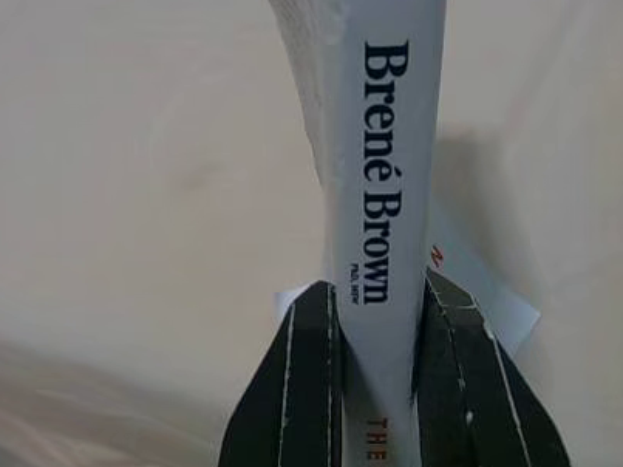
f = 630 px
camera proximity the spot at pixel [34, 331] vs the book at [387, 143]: book at [387, 143]
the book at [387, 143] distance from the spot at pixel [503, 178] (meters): 0.261
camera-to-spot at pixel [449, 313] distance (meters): 0.086
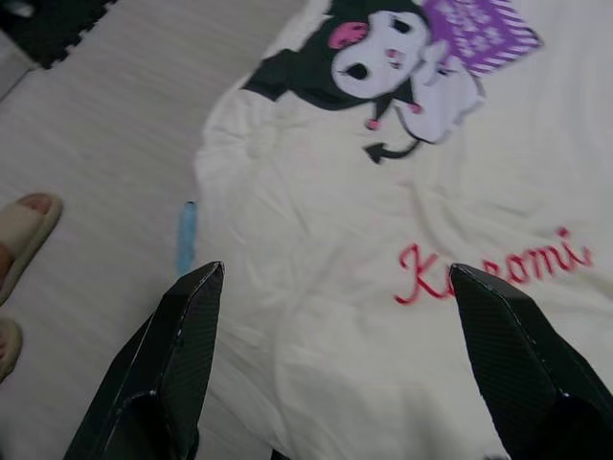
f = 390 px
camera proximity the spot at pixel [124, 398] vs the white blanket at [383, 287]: spot at pixel [124, 398]
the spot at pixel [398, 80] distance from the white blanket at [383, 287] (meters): 0.153
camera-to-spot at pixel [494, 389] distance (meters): 0.086
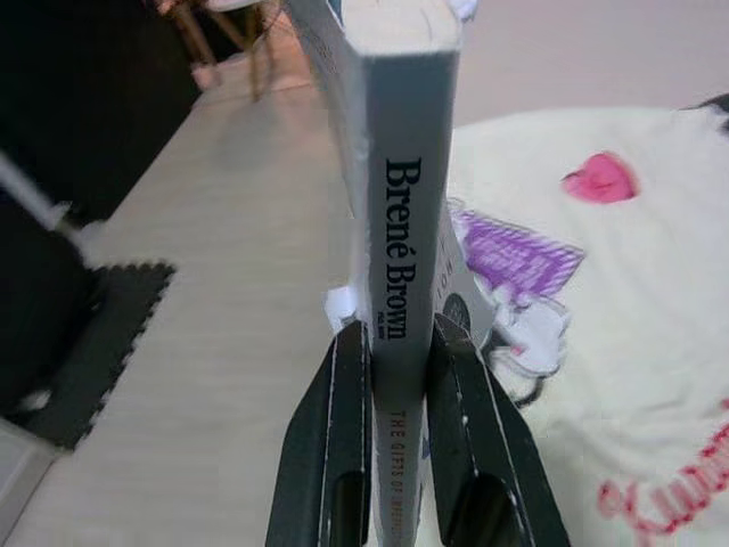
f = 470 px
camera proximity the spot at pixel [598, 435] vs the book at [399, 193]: book at [399, 193]
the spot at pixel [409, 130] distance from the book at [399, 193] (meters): 0.009
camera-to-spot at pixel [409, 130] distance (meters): 0.062
